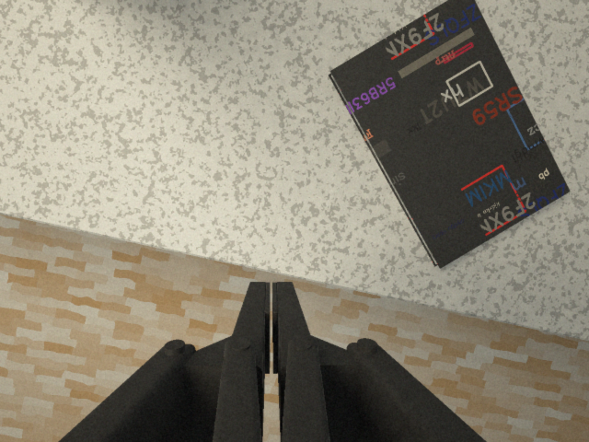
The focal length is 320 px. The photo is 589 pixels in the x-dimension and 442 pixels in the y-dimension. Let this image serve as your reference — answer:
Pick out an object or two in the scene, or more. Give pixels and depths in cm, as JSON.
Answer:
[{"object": "book", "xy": [450, 130], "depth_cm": 27.3}]

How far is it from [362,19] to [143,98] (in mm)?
192

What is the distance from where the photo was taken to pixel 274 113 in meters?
0.267

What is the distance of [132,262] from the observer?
910 mm

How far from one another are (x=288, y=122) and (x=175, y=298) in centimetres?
81.5

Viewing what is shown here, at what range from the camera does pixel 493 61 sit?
10.73 inches

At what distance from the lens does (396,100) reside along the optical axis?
0.267 m

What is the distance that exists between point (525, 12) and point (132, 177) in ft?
1.177

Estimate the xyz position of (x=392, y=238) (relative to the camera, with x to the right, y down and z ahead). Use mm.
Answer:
(85, 16, 285)

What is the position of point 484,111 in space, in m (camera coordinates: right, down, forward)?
(0.156, -0.090, 0.275)

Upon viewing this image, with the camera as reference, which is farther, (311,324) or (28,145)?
(311,324)

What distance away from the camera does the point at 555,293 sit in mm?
305

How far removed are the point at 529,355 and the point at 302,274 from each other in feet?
3.725

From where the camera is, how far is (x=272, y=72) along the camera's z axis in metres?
0.264

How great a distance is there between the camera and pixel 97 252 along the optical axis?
35.35 inches

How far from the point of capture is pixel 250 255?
10.79 inches

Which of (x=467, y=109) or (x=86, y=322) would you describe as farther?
(x=86, y=322)
